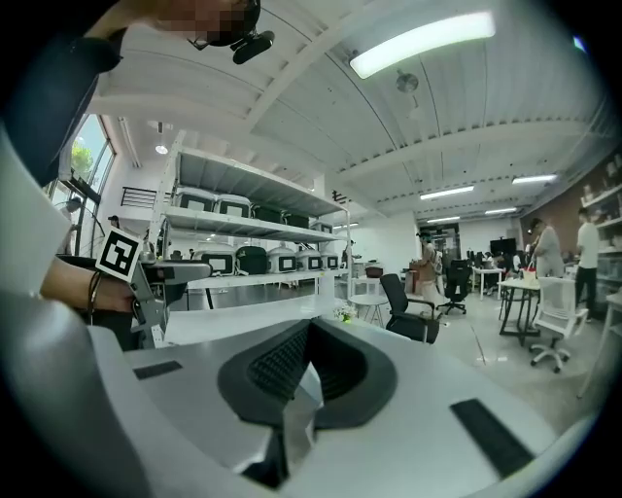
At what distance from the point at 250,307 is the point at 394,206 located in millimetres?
4694

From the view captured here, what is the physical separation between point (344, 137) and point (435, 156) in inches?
65.77

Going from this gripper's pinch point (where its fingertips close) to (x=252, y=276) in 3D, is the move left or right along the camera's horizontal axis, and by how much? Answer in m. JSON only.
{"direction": "left", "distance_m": 0.436}

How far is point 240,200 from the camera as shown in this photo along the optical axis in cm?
109.8

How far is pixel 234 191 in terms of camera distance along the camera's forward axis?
133.6 centimetres

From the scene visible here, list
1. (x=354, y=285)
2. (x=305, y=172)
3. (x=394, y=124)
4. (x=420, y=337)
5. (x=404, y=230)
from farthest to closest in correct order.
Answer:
(x=404, y=230), (x=354, y=285), (x=305, y=172), (x=394, y=124), (x=420, y=337)

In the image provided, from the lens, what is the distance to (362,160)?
2.33 metres

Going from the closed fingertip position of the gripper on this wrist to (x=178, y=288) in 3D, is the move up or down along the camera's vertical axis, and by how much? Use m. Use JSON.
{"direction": "down", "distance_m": 0.027}

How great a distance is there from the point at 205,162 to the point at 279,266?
1045mm

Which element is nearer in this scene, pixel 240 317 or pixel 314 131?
pixel 240 317

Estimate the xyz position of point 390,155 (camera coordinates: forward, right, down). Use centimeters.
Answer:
(200.1, 129.8, -148.6)

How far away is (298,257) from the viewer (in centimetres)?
161.0

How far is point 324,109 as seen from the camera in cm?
134.9

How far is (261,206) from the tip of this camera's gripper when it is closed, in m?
1.25

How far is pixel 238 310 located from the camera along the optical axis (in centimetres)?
128.8

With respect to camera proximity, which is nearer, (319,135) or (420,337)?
(420,337)

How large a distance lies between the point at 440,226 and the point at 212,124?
7376 millimetres

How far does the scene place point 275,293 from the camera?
4.00 m

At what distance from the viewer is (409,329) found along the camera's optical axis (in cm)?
113.7

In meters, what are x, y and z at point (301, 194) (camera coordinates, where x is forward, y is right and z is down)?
(1.468, -0.096, -0.537)

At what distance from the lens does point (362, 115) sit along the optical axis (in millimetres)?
1387

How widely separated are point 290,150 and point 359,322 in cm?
231.5

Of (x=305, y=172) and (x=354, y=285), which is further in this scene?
(x=354, y=285)

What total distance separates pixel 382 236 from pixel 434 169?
300.9 cm

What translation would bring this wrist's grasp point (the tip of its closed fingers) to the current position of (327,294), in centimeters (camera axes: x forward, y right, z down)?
(212.4, 26.0, 71.2)

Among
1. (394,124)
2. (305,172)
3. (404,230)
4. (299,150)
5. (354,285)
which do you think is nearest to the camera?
(394,124)

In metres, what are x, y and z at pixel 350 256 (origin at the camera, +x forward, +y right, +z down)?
(1.891, 0.521, 0.140)
